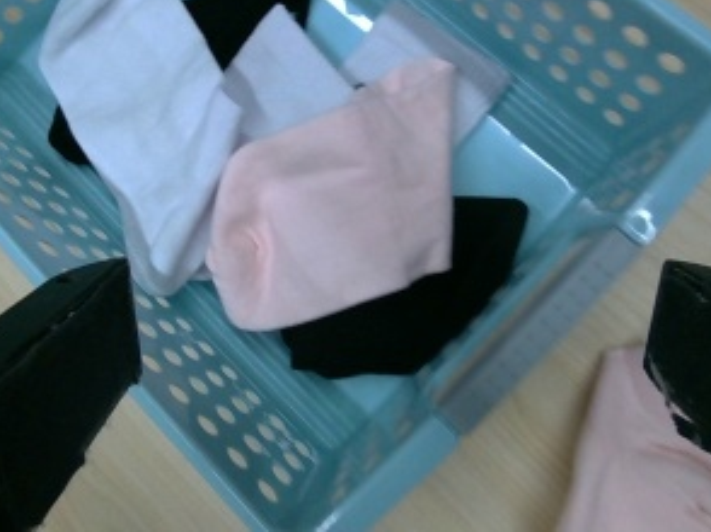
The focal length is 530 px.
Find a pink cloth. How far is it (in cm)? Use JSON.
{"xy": [332, 209], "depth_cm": 21.9}
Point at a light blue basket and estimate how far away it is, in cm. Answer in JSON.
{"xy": [622, 114], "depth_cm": 21.4}
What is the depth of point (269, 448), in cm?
20.1
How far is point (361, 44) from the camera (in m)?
0.257
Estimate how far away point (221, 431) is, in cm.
18.5
